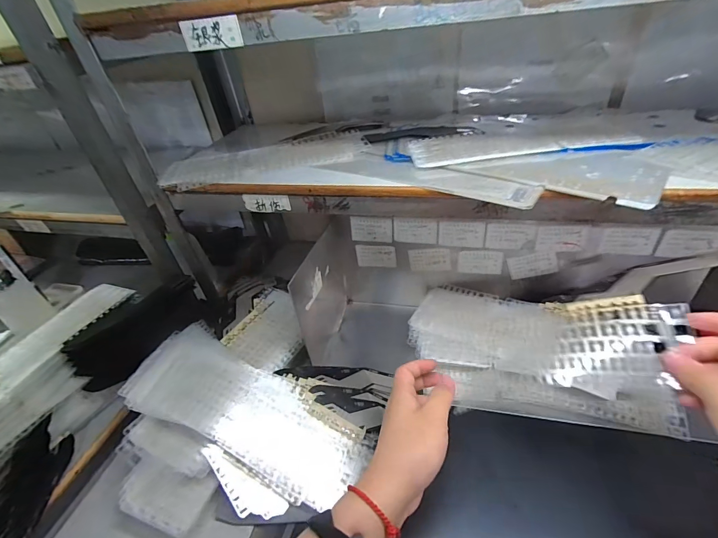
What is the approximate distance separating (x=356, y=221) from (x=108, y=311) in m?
0.350

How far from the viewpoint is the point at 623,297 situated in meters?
0.356

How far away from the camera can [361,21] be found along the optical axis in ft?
0.979

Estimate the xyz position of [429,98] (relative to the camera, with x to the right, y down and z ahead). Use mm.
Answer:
(115, -277, 585)

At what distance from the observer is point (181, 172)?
0.469 m

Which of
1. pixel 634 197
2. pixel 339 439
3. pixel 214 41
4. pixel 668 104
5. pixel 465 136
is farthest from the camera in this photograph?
pixel 668 104

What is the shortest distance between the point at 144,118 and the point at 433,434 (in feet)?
2.562

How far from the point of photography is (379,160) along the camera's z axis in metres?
0.432

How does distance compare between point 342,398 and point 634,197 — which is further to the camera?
point 342,398

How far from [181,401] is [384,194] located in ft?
1.009

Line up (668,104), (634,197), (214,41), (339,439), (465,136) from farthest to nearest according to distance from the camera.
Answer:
(668,104) > (465,136) > (339,439) > (214,41) > (634,197)

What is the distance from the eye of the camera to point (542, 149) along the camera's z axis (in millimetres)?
395

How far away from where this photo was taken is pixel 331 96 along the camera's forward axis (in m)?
0.614

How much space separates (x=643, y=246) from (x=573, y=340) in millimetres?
194

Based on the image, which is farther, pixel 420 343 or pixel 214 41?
pixel 420 343

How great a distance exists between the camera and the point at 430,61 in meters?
0.554

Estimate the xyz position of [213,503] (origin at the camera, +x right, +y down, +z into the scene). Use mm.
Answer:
(-150, 242, 372)

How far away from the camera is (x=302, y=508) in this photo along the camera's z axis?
0.362m

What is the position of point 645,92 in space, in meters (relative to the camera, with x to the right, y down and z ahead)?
(0.412, -0.254, 0.520)

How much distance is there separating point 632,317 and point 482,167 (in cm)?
20.3

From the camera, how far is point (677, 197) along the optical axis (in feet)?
1.027

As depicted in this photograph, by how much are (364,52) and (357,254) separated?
1.062ft

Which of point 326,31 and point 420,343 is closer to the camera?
point 326,31
